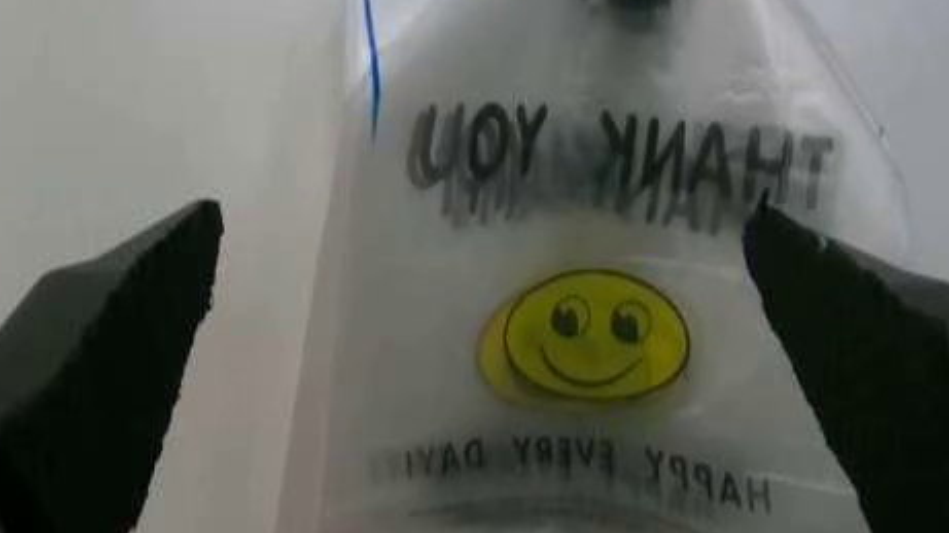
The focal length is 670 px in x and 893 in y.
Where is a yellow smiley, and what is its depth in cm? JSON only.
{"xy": [589, 334], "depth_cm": 39.2}
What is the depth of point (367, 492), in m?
0.369
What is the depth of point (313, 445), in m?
0.344
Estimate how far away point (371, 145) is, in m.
0.308
